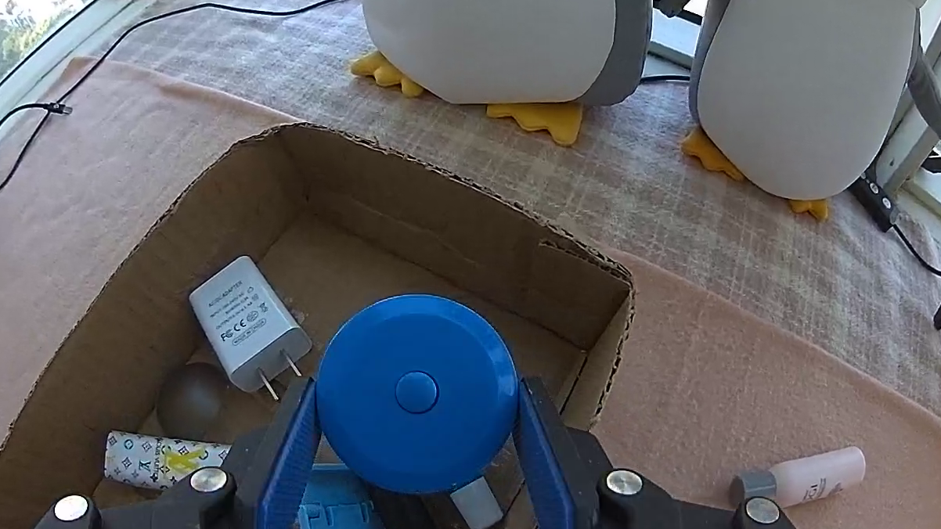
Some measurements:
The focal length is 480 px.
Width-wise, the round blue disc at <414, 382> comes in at 4.7 cm.
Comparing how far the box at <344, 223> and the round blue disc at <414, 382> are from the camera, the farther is the box.
